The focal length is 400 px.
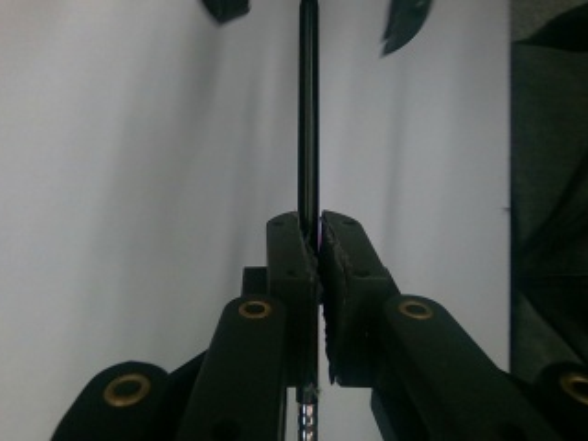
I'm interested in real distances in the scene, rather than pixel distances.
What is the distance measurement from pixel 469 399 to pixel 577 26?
35.2 centimetres

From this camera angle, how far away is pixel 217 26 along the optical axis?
220mm

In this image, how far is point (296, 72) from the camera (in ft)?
0.695

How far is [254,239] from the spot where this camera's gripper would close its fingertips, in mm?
82

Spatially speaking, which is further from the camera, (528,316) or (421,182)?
(528,316)

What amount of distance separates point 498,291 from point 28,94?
26.5cm

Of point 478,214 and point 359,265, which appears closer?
point 359,265

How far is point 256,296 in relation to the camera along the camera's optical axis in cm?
7.7

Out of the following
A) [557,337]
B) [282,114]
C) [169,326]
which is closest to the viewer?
[169,326]

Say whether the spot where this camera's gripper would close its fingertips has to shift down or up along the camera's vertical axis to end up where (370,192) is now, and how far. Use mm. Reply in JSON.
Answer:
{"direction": "up", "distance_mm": 21}

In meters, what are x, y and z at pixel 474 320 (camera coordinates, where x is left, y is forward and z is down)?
(-0.080, 0.180, 0.044)

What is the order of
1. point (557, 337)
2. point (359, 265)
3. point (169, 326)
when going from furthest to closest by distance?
point (557, 337) > point (169, 326) > point (359, 265)

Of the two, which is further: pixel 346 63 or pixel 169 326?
pixel 346 63

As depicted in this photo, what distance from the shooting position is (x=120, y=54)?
0.721 ft

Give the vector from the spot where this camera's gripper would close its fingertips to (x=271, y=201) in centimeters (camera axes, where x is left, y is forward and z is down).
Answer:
(1.6, 8.3, -1.7)

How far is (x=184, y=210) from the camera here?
0.648 feet

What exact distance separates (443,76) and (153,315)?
0.615 ft

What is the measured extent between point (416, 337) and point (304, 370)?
2.8 centimetres

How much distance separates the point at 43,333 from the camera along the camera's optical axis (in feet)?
0.613

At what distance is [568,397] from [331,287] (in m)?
0.045

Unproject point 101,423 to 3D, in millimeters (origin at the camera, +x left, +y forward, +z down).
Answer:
(25, 51, 27)

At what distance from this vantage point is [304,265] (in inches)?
3.34

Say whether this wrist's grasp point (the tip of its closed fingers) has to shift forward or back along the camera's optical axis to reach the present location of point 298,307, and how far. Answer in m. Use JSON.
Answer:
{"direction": "back", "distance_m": 0.034}

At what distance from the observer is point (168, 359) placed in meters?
0.182

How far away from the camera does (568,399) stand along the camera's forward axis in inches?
2.22

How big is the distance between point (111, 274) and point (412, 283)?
144mm

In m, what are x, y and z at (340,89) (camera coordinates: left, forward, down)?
(-0.024, 0.208, -0.068)
